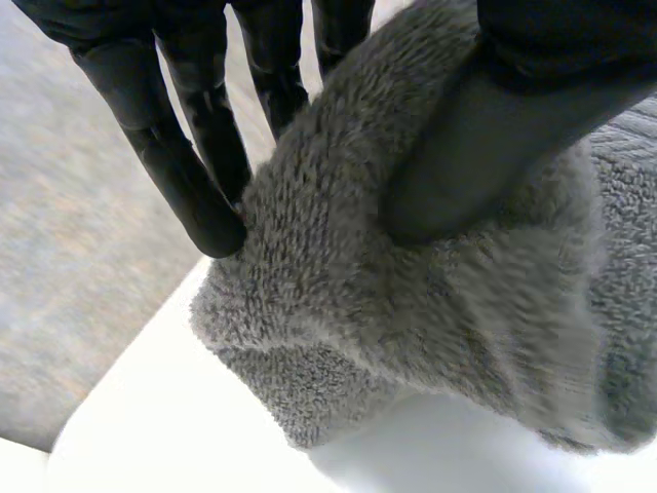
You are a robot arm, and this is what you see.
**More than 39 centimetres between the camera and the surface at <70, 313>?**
Yes

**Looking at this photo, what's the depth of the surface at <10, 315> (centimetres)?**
That's 51.5 centimetres.

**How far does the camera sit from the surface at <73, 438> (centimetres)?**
About 53.3 centimetres.

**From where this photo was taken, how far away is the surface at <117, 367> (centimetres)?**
About 58.1 centimetres from the camera.

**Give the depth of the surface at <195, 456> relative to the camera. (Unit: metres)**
Maybe 0.352 metres.

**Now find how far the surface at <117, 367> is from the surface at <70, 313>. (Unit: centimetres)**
It comes to 10.1 centimetres.

